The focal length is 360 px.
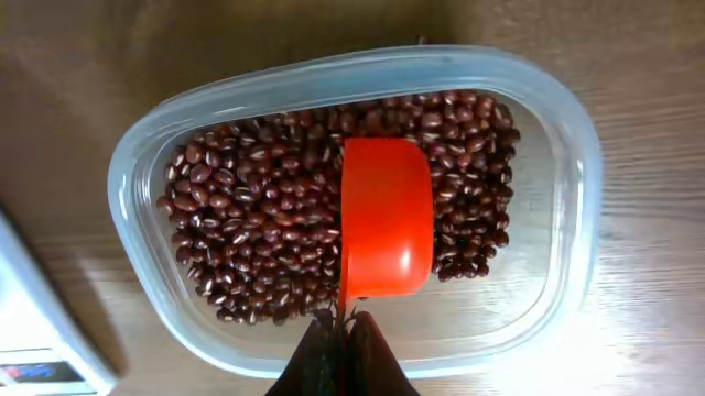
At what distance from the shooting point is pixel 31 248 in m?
0.236

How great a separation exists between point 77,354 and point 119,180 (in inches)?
8.22

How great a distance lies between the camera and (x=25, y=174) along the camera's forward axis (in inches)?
8.40

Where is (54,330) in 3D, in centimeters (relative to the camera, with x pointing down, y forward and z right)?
(9.0, 23.7, -19.7)

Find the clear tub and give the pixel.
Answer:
[573,209]

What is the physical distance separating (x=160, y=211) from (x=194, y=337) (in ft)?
0.179

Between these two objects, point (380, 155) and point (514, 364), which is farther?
point (514, 364)

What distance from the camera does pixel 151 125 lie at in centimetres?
11.2

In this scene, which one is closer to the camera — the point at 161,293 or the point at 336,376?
the point at 336,376

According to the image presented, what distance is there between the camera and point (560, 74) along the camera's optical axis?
0.517 ft

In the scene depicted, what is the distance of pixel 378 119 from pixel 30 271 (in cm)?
24.9

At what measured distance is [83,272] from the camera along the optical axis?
240 mm

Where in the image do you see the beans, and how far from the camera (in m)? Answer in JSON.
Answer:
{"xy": [253, 230], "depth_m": 0.144}

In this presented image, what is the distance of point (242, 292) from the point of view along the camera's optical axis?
0.156 meters

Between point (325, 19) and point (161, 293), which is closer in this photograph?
point (161, 293)

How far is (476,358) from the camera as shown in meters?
0.229

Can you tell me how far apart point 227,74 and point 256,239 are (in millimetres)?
85

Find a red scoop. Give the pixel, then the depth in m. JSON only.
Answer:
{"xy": [383, 215], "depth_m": 0.117}

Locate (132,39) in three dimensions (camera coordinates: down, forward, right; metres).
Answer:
(-0.078, 0.174, -0.106)

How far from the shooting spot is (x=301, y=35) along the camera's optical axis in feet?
0.537
